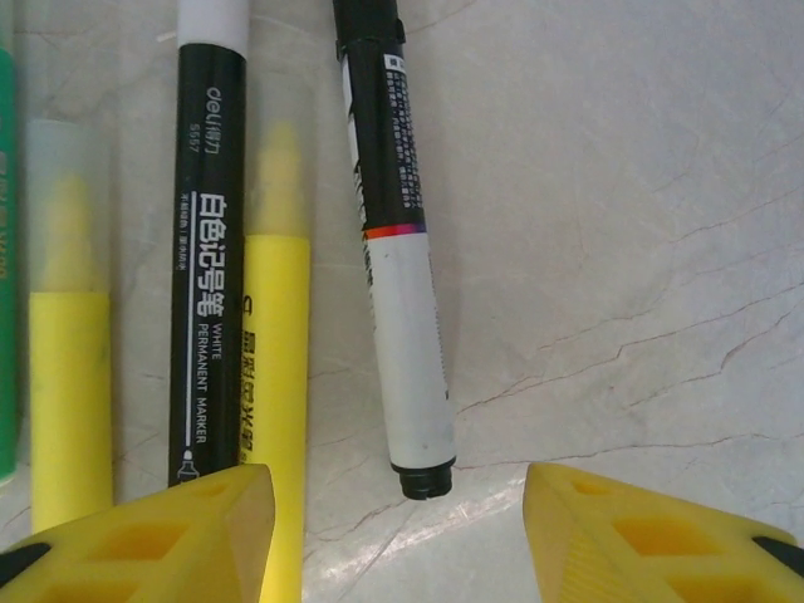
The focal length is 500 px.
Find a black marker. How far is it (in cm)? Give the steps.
Pixel: (214, 25)
Edge pixels: (173, 241), (242, 243)
Span in the image = sqrt((242 - 173)^2 + (243 - 241)^2) = 69 px
Real span ≈ 1.4 cm
Depth = focal length * real span / span in the image = 500 * 1.4 / 69 = 10.1 cm
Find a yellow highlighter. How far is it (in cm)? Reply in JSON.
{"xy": [68, 168], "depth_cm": 11.0}
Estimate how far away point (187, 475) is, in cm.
10.7
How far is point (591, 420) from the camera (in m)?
0.140
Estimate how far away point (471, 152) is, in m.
0.130
